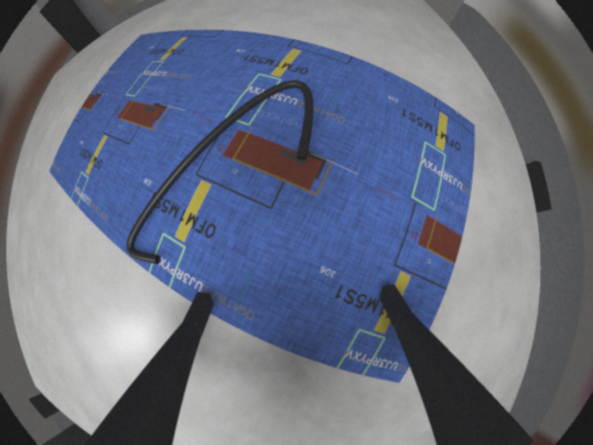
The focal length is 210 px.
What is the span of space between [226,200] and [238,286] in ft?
0.185

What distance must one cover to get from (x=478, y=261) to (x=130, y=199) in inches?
11.48

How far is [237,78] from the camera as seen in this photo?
149 millimetres

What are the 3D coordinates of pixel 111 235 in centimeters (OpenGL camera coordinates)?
(-15.6, -1.1, -13.1)

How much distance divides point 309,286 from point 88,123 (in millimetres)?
307

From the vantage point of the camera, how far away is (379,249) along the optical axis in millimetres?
130

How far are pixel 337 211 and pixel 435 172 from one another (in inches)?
3.45

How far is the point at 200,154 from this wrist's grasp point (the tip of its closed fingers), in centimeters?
12.1

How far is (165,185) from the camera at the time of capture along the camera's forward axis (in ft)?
0.424

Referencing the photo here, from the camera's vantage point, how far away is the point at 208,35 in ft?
0.527

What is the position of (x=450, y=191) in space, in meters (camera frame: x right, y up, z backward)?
(0.122, 0.025, -0.136)

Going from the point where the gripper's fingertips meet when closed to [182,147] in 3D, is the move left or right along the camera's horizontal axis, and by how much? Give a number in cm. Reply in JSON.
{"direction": "left", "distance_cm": 8.7}

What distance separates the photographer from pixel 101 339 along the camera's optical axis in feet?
0.388

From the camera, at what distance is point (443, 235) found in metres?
0.131

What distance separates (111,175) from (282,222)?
16.5 cm

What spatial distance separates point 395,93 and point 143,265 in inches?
9.80

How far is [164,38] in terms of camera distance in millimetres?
164

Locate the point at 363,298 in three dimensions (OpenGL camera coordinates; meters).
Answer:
(0.043, -0.049, -0.126)

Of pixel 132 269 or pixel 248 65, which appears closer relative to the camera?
pixel 132 269

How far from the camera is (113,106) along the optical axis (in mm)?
150

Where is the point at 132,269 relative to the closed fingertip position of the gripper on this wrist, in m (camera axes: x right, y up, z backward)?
(-0.127, 0.011, -0.005)

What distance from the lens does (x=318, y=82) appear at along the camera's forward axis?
148 millimetres
